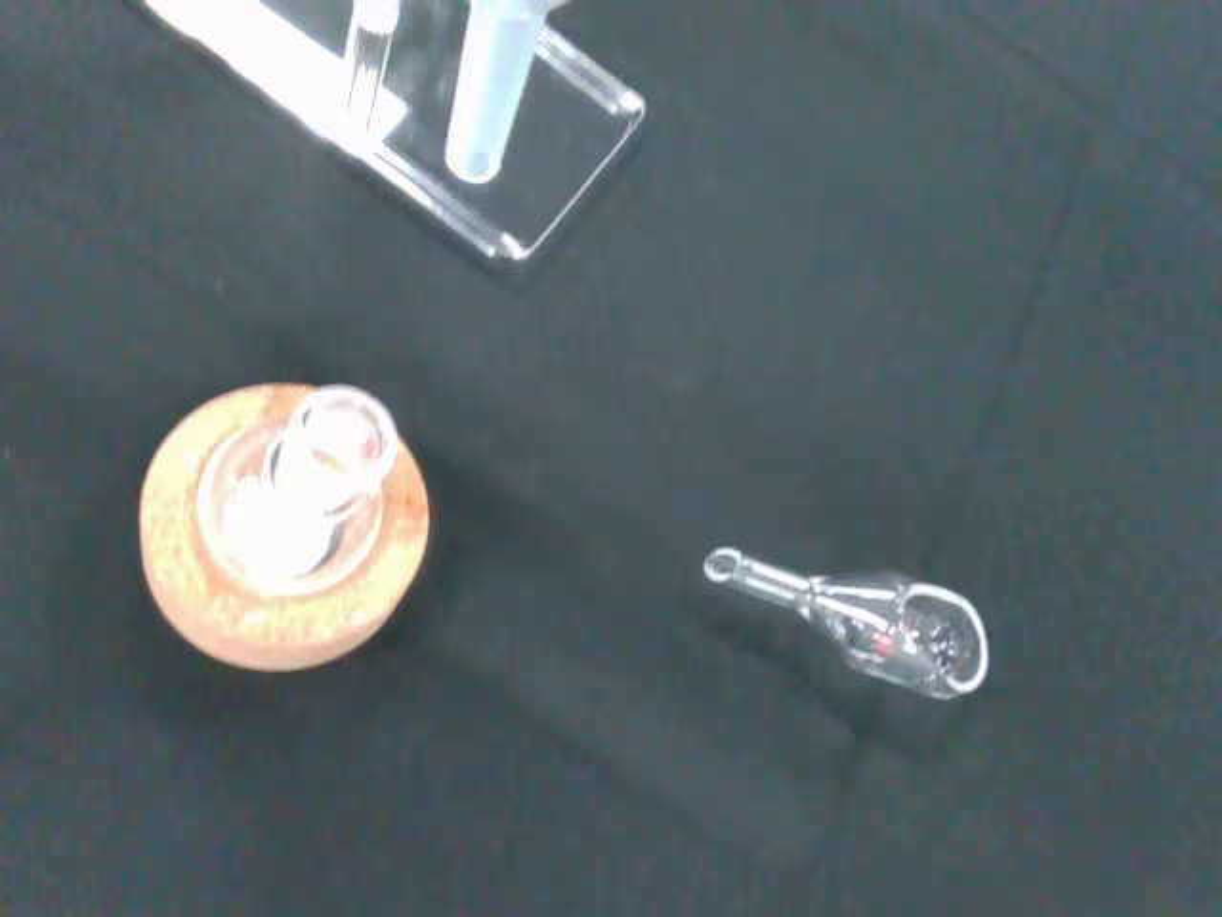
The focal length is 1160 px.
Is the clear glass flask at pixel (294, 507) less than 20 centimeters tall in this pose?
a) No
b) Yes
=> b
